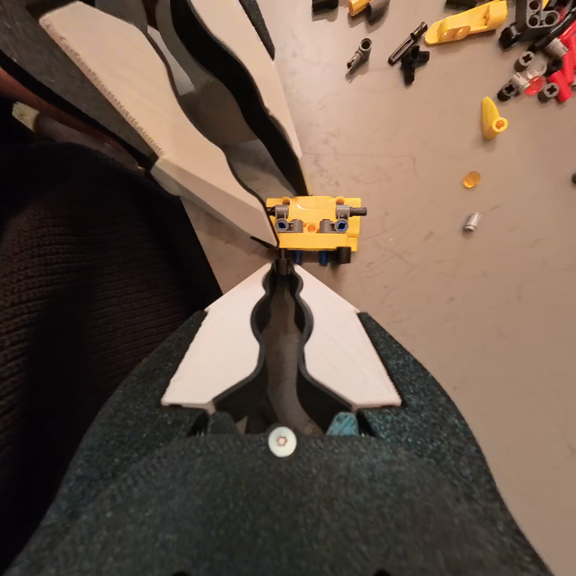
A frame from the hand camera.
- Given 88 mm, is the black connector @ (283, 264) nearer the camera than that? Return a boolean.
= false
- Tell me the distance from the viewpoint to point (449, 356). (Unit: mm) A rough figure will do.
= 149
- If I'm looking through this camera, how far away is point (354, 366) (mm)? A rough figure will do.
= 74
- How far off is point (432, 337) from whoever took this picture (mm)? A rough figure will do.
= 149
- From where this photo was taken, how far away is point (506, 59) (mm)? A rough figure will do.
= 137
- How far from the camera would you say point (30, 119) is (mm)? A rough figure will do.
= 227
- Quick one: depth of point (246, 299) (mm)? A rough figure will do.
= 102
